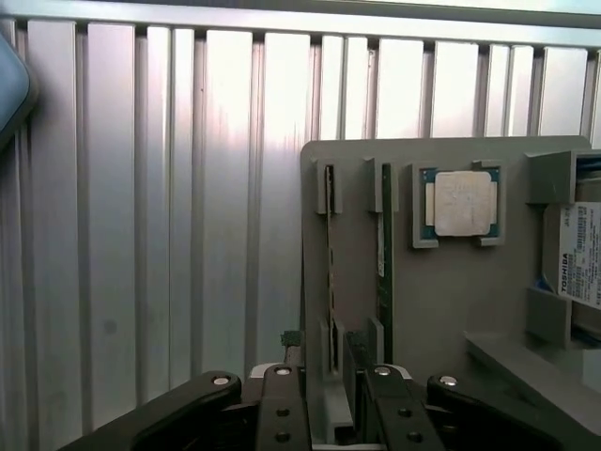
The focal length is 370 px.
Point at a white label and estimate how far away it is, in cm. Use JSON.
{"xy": [580, 218], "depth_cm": 22.2}
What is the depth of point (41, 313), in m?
0.260
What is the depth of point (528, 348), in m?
0.270
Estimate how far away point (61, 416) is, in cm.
26.7
